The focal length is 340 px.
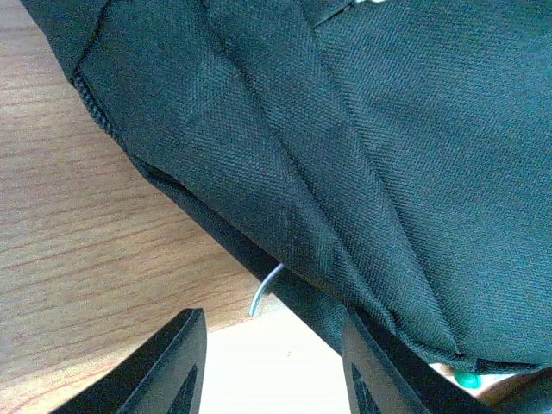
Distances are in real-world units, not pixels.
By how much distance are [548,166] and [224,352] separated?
11.7 cm

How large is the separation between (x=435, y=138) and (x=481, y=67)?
17 millimetres

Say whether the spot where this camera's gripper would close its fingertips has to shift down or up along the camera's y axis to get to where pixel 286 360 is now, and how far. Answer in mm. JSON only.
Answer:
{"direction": "down", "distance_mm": 27}

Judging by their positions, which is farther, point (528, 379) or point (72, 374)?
point (528, 379)

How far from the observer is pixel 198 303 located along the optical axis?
0.128 m

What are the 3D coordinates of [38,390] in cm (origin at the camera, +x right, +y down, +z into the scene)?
(-8.1, 6.3, 11.5)

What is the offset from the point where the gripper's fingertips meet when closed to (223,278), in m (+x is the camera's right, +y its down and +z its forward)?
(-0.020, -0.008, 0.036)

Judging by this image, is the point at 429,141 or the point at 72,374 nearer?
the point at 429,141

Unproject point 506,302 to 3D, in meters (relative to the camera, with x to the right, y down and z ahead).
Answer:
(0.055, 0.022, 0.079)

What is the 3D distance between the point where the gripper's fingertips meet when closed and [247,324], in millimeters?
40

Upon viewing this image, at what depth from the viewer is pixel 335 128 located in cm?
7.0

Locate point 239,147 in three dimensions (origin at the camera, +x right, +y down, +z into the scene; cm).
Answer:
(-0.7, -1.3, 7.1)

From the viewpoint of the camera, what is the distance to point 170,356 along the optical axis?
0.067 m

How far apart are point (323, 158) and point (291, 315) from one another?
0.084 meters

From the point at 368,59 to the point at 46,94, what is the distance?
0.112 metres

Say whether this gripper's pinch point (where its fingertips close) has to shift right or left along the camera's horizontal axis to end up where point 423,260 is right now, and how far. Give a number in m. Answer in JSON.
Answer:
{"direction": "right", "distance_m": 0.034}

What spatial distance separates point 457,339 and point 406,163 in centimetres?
4.9

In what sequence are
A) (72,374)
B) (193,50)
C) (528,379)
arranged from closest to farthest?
(193,50)
(72,374)
(528,379)

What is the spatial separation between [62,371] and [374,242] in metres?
0.116

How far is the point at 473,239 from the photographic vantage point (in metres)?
0.076

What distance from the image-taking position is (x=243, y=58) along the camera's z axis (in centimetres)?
7.0

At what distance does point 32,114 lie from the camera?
11.7 cm

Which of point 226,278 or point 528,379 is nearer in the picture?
point 226,278

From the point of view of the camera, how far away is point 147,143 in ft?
0.252

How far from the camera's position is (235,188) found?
75mm

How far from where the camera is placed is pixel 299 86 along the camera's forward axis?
69 mm

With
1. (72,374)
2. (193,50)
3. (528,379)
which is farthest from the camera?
(528,379)
